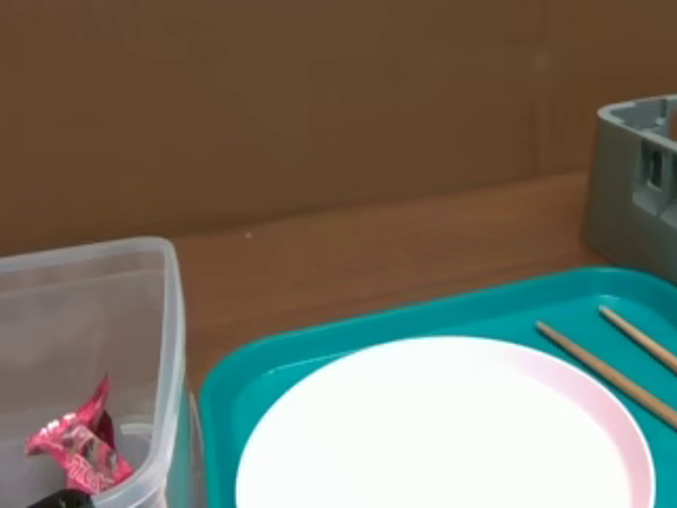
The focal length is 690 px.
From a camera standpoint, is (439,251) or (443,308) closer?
(443,308)

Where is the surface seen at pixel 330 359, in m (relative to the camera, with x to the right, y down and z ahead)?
(-0.004, 0.064, 0.415)

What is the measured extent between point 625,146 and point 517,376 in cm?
20.2

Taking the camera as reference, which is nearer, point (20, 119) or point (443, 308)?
point (443, 308)

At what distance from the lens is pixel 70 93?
21.88 inches

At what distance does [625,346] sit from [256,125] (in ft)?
1.14

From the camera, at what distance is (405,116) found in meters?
0.60

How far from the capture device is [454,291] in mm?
479

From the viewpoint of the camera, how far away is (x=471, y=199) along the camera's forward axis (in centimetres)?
61.9

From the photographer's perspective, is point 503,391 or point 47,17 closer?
point 503,391

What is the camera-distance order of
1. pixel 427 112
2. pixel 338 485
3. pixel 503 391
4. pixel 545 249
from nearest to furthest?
pixel 338 485
pixel 503 391
pixel 545 249
pixel 427 112

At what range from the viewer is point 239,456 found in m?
0.35

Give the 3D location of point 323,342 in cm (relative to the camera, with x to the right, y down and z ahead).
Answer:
(-0.8, 5.4, 41.8)

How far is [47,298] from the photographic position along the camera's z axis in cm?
35.2

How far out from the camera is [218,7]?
1.787 feet

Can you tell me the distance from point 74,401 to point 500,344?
22.9cm

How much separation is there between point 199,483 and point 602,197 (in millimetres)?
347

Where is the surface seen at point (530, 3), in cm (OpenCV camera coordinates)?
(16.6, -21.6, 58.2)

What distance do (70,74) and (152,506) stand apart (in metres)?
0.43

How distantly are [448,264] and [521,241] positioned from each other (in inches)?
2.70

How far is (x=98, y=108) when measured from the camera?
563mm

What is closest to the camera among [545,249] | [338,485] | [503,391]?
[338,485]

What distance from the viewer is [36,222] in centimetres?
59.4
